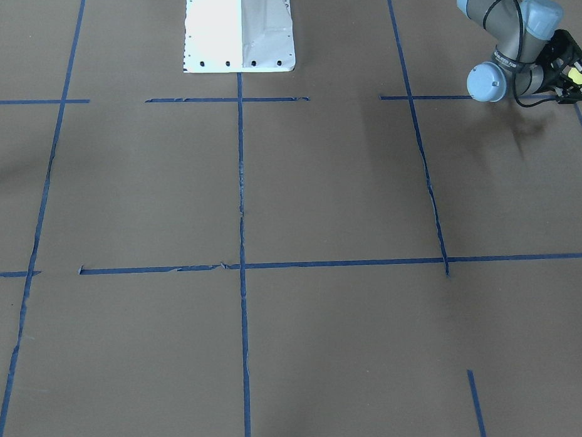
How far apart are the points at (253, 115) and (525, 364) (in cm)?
72.8
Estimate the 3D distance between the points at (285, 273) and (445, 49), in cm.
70.9
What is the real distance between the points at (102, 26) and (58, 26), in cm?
10.6
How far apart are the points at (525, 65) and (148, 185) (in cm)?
76.7
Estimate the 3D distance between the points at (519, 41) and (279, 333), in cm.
68.2
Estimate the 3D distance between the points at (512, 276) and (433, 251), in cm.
15.6
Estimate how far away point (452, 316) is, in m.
0.81
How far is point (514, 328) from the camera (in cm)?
80.8
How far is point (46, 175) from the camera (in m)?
0.90
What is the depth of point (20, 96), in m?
0.97
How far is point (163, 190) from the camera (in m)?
0.89
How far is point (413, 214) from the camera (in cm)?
89.6
